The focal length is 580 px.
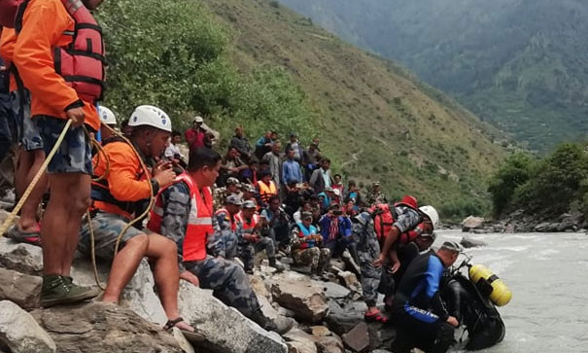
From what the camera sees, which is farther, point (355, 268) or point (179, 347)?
point (355, 268)

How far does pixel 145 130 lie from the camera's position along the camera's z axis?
235 inches

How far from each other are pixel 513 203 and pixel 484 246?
27.4 m

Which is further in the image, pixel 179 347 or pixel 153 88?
pixel 153 88

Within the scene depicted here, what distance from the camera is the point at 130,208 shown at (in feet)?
19.5

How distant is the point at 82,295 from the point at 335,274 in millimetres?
9013

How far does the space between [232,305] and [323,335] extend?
2145 millimetres

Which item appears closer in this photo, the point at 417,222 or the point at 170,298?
the point at 170,298

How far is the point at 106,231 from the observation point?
5669mm

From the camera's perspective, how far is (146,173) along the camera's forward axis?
5491mm

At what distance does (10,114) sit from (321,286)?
6109mm

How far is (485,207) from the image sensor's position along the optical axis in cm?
7221

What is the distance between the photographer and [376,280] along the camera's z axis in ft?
33.4

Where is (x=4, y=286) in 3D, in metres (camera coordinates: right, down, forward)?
(-2.32, 0.89, 4.81)

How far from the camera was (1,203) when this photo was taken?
23.5 feet

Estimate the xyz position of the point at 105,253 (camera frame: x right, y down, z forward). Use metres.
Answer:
(-1.82, 0.74, 5.72)

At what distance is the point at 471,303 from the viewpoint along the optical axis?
9285 mm

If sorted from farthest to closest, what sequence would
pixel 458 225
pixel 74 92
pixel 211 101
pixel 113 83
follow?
1. pixel 458 225
2. pixel 211 101
3. pixel 113 83
4. pixel 74 92

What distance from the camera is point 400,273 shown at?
9812 mm

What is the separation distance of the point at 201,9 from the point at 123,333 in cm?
3215

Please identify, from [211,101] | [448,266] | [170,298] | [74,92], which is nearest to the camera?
[74,92]

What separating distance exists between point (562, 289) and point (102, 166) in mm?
11221

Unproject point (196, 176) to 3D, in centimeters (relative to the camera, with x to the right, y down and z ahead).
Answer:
(-104, 0, 634)
